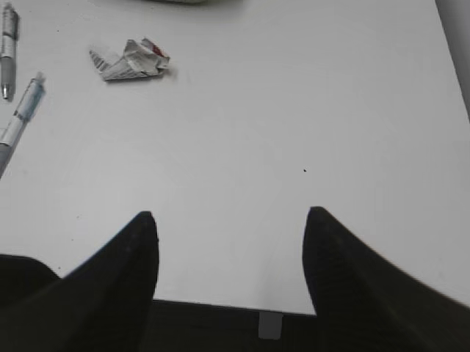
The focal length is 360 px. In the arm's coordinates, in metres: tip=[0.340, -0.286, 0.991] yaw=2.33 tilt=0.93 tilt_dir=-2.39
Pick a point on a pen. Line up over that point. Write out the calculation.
Pen: pixel (33, 94)
Where the gripper would land: (224, 310)
Offset right in the picture ≈ -0.196 m
Offset up in the picture ≈ 0.207 m
Picture right, in the arm's axes = (cos(yaw), sin(yaw)) = (cos(2.33), sin(2.33)) = (-0.688, 0.725)
Picture up, in the arm's axes = (-sin(yaw), cos(yaw)) = (-0.725, -0.688)
Move = offset right × picture right + offset up × picture up = -0.196 × (-0.688, 0.725) + 0.207 × (-0.725, -0.688) = (-0.015, -0.285) m
Goal = tip + move = (0.340, -0.286) + (-0.015, -0.285) = (0.325, -0.571) m
Length of the move = √((-0.015)² + (-0.285)²) = 0.285 m
Lined up already (within 0.02 m)? 0.285 ≥ 0.02, so no
